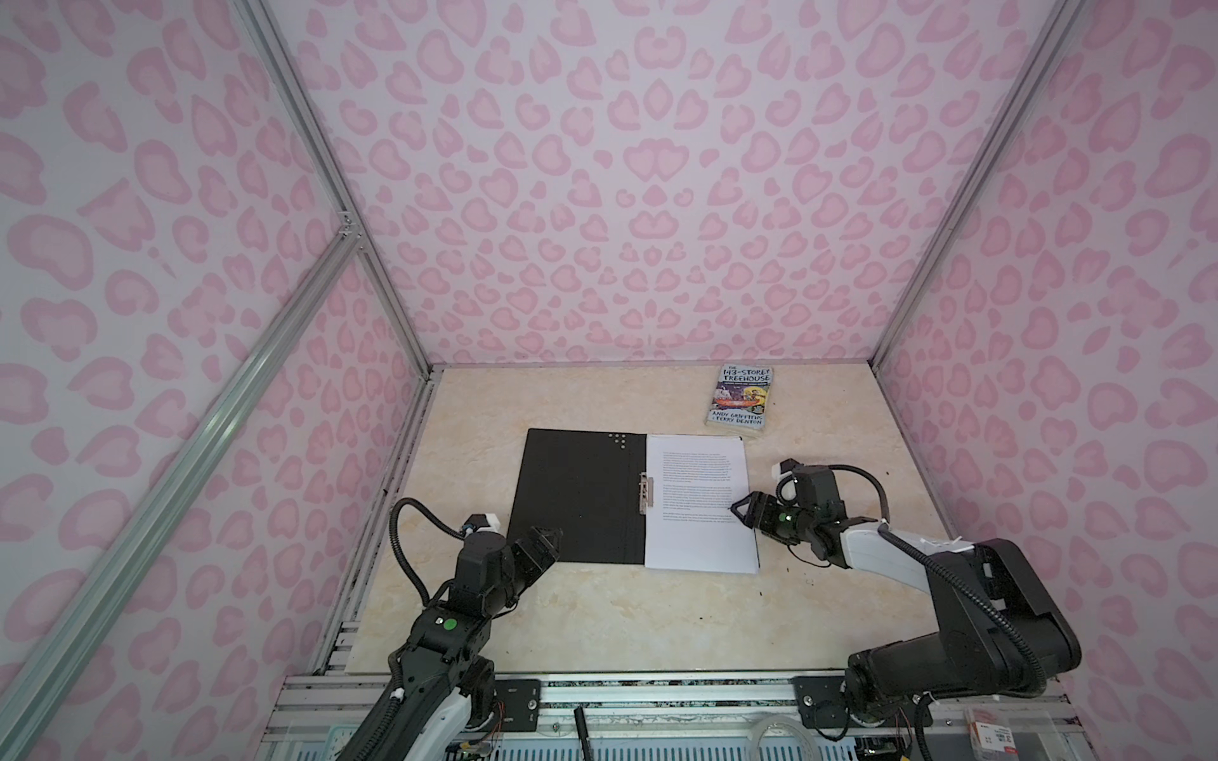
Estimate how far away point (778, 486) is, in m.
0.835
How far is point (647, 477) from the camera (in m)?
1.014
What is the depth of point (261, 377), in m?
0.691
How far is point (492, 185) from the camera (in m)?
0.919
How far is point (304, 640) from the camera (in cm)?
82.4
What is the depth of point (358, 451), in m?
0.998
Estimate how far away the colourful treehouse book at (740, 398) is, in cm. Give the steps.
True size ≈ 13.9 cm
Opposite edges: (711, 391), (769, 405)
Size in pixels = √((769 − 711)² + (405 − 391)²) = 60 px
Focal length ≈ 470 px
Depth = focal length × true size / size in pixels = 470 × 13.9 / 60 = 108.9 cm
